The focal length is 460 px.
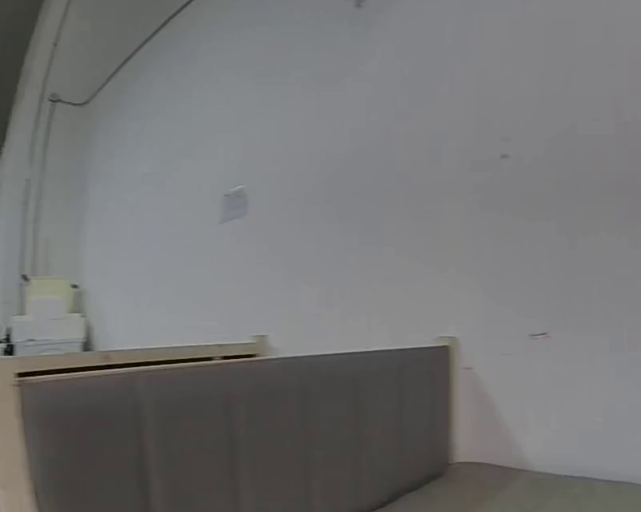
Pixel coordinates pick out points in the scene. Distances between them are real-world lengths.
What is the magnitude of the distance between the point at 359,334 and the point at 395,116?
0.798m

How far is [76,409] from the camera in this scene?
1.741ft

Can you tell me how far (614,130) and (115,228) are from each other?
121.00 inches

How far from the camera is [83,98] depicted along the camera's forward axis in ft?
13.394

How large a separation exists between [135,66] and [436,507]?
373.0cm

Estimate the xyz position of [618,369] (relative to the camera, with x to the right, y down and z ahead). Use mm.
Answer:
(780, 265, 988)

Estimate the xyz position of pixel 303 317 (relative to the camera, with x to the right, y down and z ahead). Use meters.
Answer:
(-0.067, 0.240, 1.781)

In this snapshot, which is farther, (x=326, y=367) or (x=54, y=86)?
(x=54, y=86)

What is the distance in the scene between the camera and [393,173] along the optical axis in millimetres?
1581

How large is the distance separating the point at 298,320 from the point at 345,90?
947 millimetres

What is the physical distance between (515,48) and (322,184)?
0.867 metres

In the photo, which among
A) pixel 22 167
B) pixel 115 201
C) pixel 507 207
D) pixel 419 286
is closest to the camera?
pixel 507 207

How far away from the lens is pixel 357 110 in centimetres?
173.7

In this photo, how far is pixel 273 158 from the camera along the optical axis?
2.031m

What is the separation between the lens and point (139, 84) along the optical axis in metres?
3.229

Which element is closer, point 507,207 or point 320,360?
point 320,360

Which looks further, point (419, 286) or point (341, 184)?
point (341, 184)

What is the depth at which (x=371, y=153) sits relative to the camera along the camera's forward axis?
166.3cm

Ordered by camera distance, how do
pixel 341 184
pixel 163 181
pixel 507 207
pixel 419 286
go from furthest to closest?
pixel 163 181 → pixel 341 184 → pixel 419 286 → pixel 507 207

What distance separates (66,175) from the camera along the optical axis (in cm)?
401.2

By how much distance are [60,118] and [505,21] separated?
419.4cm

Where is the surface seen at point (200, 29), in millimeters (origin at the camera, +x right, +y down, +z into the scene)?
(-794, -1491, 2736)

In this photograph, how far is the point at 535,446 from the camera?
1.105m
